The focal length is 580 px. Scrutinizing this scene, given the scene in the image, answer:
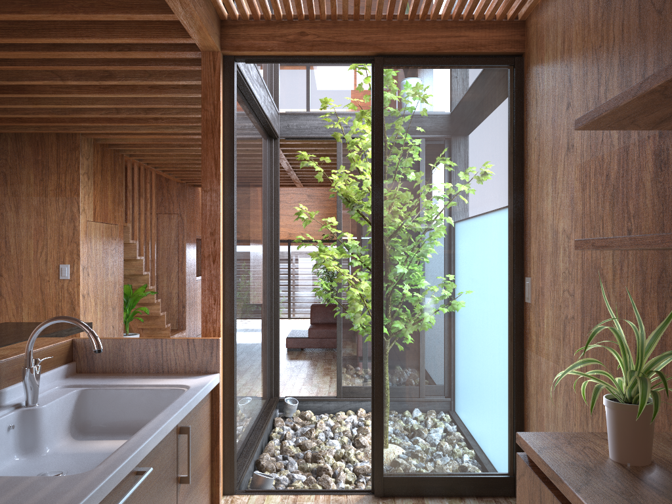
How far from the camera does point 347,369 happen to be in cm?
509

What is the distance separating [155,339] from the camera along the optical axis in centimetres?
221

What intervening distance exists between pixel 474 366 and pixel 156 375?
5.30ft

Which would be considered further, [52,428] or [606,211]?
[606,211]

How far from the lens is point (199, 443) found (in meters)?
2.01

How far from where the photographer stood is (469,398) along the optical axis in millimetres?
3013

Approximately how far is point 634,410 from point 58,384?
70.7 inches

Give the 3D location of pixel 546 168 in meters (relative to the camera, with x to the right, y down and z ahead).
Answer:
(0.92, -0.39, 2.66)

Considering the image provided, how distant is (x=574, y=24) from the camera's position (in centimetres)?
234

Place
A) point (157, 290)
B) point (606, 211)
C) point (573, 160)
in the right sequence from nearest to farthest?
point (606, 211)
point (573, 160)
point (157, 290)

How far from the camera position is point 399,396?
3.01 meters

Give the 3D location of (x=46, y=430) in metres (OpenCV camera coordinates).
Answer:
(-0.91, 0.54, 1.78)

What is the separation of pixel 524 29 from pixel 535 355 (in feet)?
5.40

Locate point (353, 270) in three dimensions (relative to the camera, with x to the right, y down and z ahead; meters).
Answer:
(0.07, 0.13, 5.09)

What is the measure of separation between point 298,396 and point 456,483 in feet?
7.81

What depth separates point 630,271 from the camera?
1.88 meters

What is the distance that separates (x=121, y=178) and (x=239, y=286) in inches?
122

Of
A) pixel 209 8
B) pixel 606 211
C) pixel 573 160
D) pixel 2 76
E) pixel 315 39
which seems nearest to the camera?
pixel 606 211

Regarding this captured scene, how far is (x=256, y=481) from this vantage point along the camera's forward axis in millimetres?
3188

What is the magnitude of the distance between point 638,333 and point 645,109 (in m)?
0.52

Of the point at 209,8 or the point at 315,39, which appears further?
the point at 315,39

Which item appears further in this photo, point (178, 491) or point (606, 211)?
point (606, 211)

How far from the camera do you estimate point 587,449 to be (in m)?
1.45
